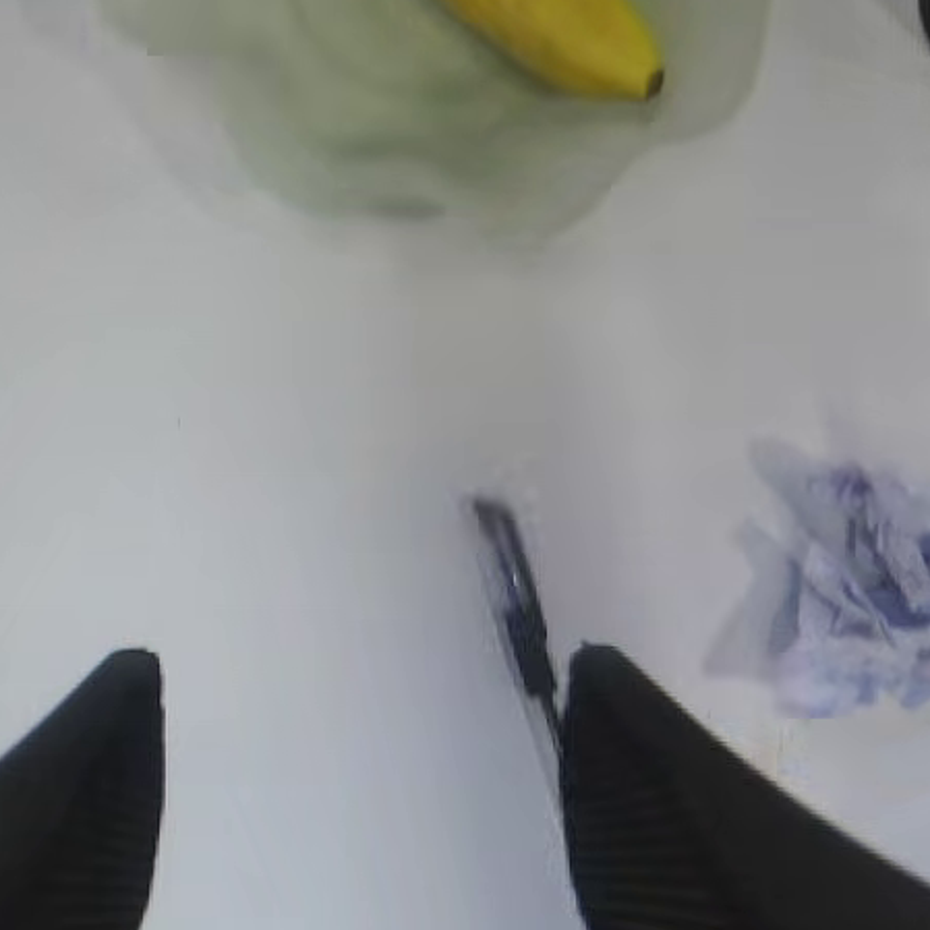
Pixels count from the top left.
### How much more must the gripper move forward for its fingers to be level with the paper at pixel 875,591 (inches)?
7.4

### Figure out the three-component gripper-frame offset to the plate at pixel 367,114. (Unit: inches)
right: 0.1, up: 2.2 and forward: 10.5

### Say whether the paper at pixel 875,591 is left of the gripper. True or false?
false

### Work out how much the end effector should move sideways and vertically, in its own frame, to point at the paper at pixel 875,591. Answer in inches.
right: 6.5 and down: 3.4

